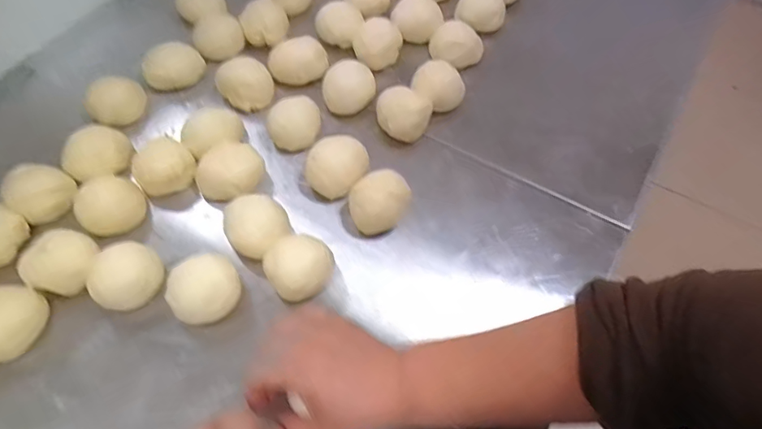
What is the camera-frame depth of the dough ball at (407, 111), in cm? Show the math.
Edge pixels: (404, 85), (404, 142)
True size across the view ≈ 6.2 cm
Apparent size = 142 - 85 = 57 px
Focal length ≈ 500 px
Depth = focal length × true size / apparent size = 500 × 6.2 / 57 = 54.4 cm
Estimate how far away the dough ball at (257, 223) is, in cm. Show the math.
Edge pixels: (227, 203), (268, 248)
True size across the view ≈ 5.8 cm
Apparent size = √((268 - 227)² + (248 - 203)²) = 61 px
Depth = focal length × true size / apparent size = 500 × 5.8 / 61 = 47.5 cm
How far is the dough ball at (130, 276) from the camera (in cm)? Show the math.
Edge pixels: (87, 276), (164, 276)
True size across the view ≈ 6.9 cm
Apparent size = 164 - 87 = 77 px
Depth = focal length × true size / apparent size = 500 × 6.9 / 77 = 44.8 cm
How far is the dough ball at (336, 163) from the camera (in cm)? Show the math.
Edge pixels: (358, 140), (312, 189)
True size across the view ≈ 6.8 cm
Apparent size = √((358 - 312)² + (189 - 140)²) = 67 px
Depth = focal length × true size / apparent size = 500 × 6.8 / 67 = 50.7 cm
